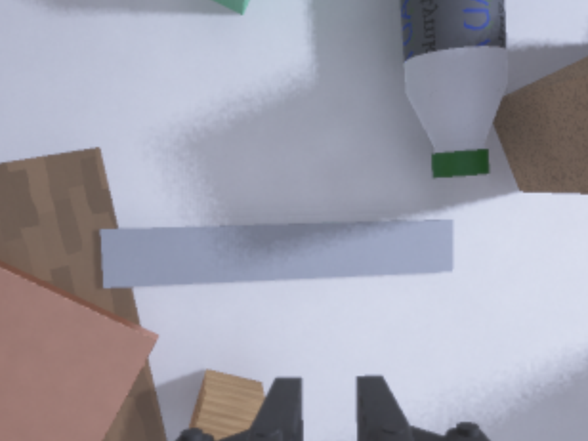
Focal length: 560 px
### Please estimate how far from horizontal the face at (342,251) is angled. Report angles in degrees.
0

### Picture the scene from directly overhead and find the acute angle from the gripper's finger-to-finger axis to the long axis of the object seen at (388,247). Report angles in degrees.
0

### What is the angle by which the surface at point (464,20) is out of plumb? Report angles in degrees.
79

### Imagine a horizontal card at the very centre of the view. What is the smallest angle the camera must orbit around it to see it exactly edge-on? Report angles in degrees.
82

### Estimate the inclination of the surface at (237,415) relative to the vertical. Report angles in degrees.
90

